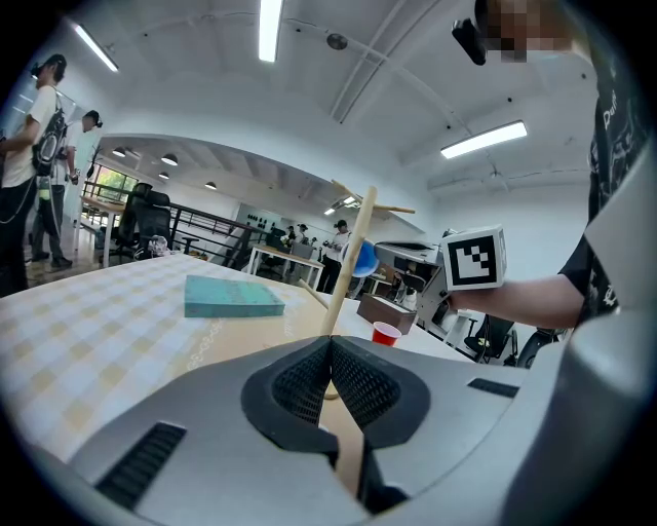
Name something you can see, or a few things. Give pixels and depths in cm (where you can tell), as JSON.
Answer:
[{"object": "pale pole", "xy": [350, 262], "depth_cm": 24.9}, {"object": "red cup", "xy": [385, 333]}]

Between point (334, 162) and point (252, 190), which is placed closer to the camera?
point (334, 162)

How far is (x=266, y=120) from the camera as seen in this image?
2183 mm

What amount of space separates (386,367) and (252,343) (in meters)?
0.294

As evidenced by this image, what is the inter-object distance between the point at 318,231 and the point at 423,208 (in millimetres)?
3371

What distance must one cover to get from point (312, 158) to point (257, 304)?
9.792 feet

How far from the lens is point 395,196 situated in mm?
3186

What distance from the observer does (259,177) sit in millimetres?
4265

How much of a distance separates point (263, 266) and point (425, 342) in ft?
12.858

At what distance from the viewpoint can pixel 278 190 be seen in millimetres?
4704

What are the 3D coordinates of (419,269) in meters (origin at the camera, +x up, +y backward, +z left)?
(-0.012, -0.199, -0.128)

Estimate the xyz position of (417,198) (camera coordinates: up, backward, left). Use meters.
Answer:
(1.523, -3.366, -2.197)

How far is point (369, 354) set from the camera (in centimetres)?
7.4

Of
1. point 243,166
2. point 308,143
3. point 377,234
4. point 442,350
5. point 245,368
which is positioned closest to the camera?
point 245,368

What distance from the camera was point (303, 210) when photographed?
511.7cm

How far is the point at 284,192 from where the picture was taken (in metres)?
4.781

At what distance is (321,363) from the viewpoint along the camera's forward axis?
0.087 metres

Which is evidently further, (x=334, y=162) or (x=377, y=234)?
(x=377, y=234)
